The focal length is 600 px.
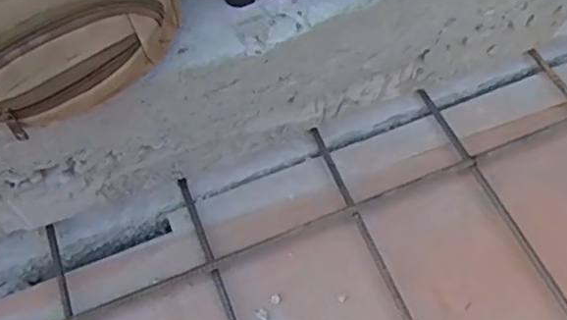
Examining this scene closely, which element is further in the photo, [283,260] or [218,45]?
[283,260]

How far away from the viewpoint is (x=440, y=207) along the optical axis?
0.708m

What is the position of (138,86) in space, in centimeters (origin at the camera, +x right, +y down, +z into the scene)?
(-12.0, -6.0, 48.0)

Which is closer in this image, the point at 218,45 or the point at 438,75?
the point at 218,45

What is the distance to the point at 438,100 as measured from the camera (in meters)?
0.796

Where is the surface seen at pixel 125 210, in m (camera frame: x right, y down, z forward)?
(-0.186, 0.058, 0.692)

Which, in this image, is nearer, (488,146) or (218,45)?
(218,45)

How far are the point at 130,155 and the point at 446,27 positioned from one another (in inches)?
13.89

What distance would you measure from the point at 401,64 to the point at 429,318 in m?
0.273

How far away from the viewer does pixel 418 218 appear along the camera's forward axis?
0.699 m

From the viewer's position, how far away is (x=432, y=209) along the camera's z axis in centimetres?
70.5

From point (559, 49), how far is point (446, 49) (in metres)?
0.244

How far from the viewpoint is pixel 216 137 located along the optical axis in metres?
0.621

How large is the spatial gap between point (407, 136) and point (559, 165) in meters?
0.175

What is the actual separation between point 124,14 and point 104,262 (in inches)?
14.40

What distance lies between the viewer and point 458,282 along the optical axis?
682mm

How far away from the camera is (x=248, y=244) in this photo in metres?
0.675

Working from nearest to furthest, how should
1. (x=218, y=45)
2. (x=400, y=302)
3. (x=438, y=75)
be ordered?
1. (x=218, y=45)
2. (x=400, y=302)
3. (x=438, y=75)

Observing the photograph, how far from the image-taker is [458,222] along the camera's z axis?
0.705 meters

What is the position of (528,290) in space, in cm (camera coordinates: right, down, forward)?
(26.3, 13.8, 68.8)

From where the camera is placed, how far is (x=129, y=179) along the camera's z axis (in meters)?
0.621

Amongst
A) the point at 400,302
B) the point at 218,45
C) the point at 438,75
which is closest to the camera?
the point at 218,45

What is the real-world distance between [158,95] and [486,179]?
16.35 inches
